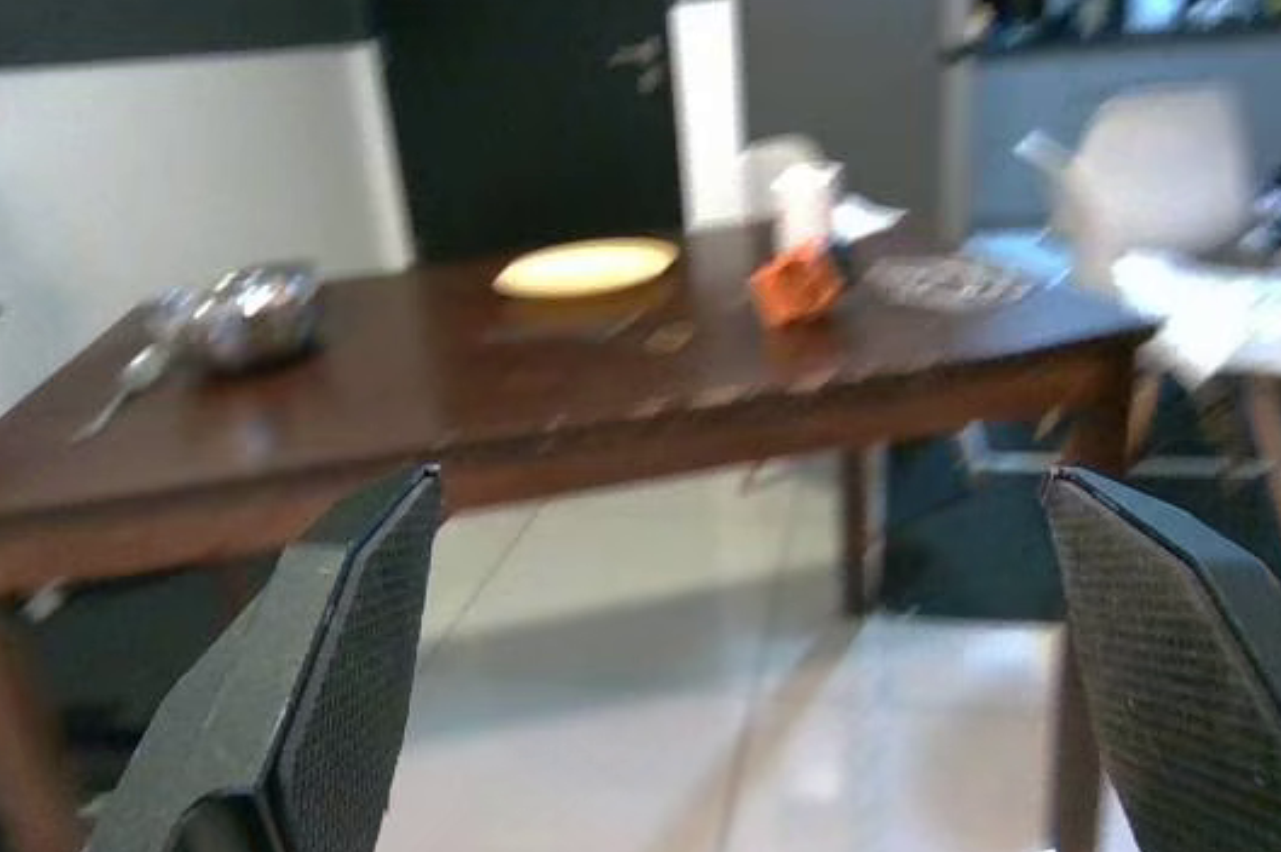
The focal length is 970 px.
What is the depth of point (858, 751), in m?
1.290
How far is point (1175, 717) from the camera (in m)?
0.085
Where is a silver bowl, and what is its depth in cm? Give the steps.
Pixel: (255, 320)
Endpoints: (163, 346), (318, 297)
Span in pixels = √((318 − 163)² + (346 − 297)²) = 163 px
Physical span ≈ 15.0 cm
Distance from the camera = focal length × physical span / span in pixels = 970 × 15.0 / 163 = 89.3 cm
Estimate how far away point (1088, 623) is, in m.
0.103
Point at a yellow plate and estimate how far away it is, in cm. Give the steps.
Pixel: (621, 262)
Endpoints: (494, 280), (676, 257)
Span in pixels = √((676 − 494)² + (280 − 257)²) = 183 px
Physical span ≈ 21.4 cm
Distance from the camera = focal length × physical span / span in pixels = 970 × 21.4 / 183 = 113.4 cm
